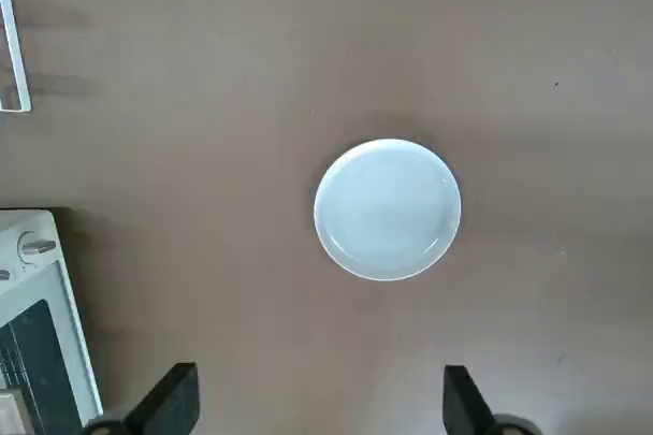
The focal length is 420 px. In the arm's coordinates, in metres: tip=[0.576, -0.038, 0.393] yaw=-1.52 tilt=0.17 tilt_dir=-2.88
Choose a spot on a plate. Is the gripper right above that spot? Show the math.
Plate: at (388, 198)
Where the gripper would land: (332, 186)
Error right in the image ~ 0.071 m
Error up in the image ~ -0.017 m
Image right, in the arm's axes = (cos(yaw), sin(yaw)) = (cos(-1.52), sin(-1.52)) = (0.051, -0.999)
Image up, in the arm's axes = (-sin(yaw), cos(yaw)) = (0.999, 0.051)
Move = error right * image right + error up * image up = 0.071 * (0.051, -0.999) + (-0.017) * (0.999, 0.051) = (-0.013, -0.072) m
Target = tip + move = (0.576, -0.038) + (-0.013, -0.072) = (0.563, -0.110) m
Length of the move = sqrt((-0.013)**2 + (-0.072)**2) = 0.073 m
Lined up (within 0.02 m)? 0.073 >= 0.02, so no
